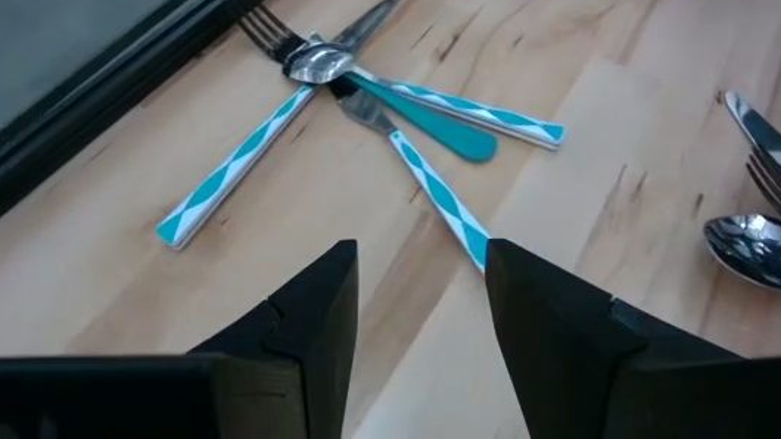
Ignoring left-right and up-down, how far ahead of the fingers along the gripper's pointing direction is the knife seen at x=186, y=218? (in centimeters) No need to be exact.

12 cm.

What's the distance between the gripper's fingertips and the light-blue handle seen at x=470, y=233? (in centimeters) No need to be exact.

12 cm.

How far must the arm move sideways so the gripper is aligned with the spoon seen at x=765, y=252? (in centimeters) No need to be exact.

15 cm right.

Tell me which way, left or right, the TCP should go for the knife seen at x=186, y=218.

Left.

Tell me the along-axis distance from the gripper's tips to the spoon seen at x=765, y=252. (in centimeters) No need to be exact.

7 cm.

